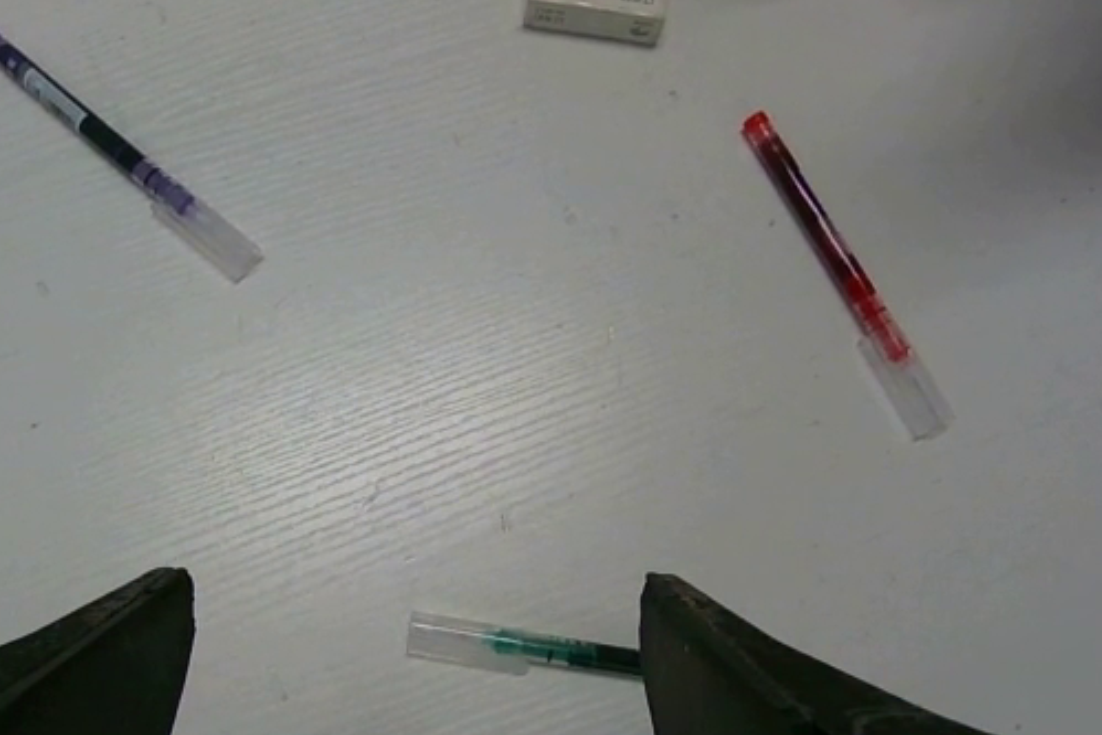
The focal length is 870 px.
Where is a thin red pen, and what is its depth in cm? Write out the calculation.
Pixel: (897, 369)
Edge pixels: (749, 120), (937, 434)
Span in the image = sqrt((937 - 749)^2 + (434 - 120)^2) = 366 px
Physical span: about 14.3 cm
Depth = focal length * physical span / span in the image = 870 * 14.3 / 366 = 34.0 cm
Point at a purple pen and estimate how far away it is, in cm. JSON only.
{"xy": [182, 210], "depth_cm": 32.5}
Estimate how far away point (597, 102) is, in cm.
34.5
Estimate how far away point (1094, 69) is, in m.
0.360
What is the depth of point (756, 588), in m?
0.315
